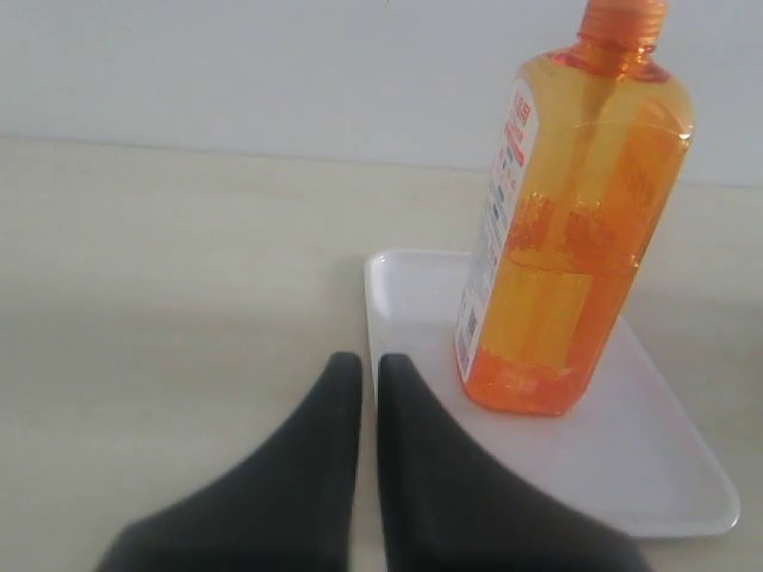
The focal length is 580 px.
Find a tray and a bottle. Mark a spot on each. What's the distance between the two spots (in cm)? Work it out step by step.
Tray: pixel (649, 458), depth: about 35.3 cm
Bottle: pixel (571, 225), depth: about 29.5 cm
Gap across the image: about 15.0 cm
Depth gap = 35.3 - 29.5 = 5.8 cm
Total distance = sqrt(gap across the image^2 + depth gap^2) = sqrt(15.0^2 + 5.8^2) = 16.1 cm
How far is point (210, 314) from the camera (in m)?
0.432
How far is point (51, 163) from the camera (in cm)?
62.4
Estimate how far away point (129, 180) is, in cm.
60.7
